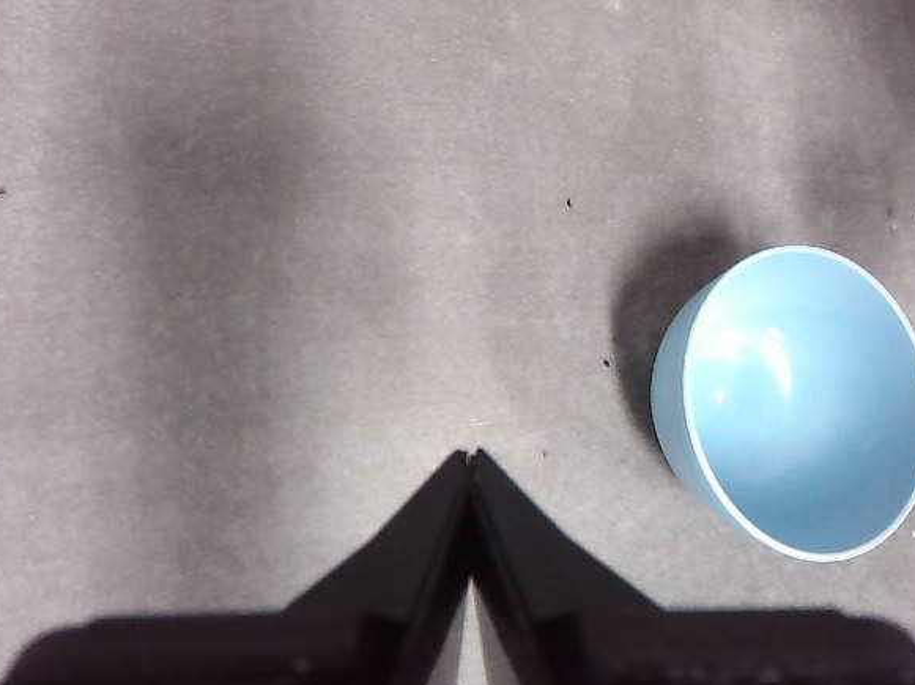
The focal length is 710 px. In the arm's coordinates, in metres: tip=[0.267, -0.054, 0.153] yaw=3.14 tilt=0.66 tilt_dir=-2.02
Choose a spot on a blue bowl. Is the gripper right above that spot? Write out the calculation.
Blue bowl: at (794, 391)
Spot straight below the gripper: (347, 485)
Offset right in the image ≈ 0.202 m
Offset up in the image ≈ 0.042 m
Image right, in the arm's axes = (cos(yaw), sin(yaw)) = (cos(3.14), sin(3.14)) = (-1.000, 0.002)
Image up, in the arm's axes = (-sin(yaw), cos(yaw)) = (-0.002, -1.000)
Move = offset right × image right + offset up × image up = 0.202 × (-1.000, 0.002) + 0.042 × (-0.002, -1.000) = (-0.202, -0.042) m
Goal = tip + move = (0.267, -0.054) + (-0.202, -0.042) = (0.065, -0.096) m
Length of the move = √((-0.202)² + (-0.042)²) = 0.206 m
Lined up (within 0.02 m)? 0.206 ≥ 0.02, so no
